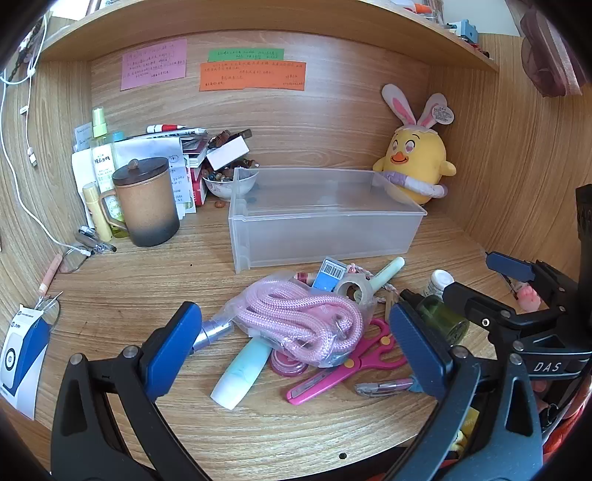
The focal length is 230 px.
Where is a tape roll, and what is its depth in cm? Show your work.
Pixel: (356, 281)
Edges: (340, 280), (373, 294)
Size in the image = √((373 - 340)² + (294 - 280)²) = 36 px
Physical size ≈ 3.6 cm
Depth = focal length · physical size / size in the image = 230 · 3.6 / 36 = 23.0 cm
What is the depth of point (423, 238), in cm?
36.1
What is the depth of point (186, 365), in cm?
16.5
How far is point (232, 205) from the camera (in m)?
0.243
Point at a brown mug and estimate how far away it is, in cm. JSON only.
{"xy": [143, 184], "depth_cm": 23.8}
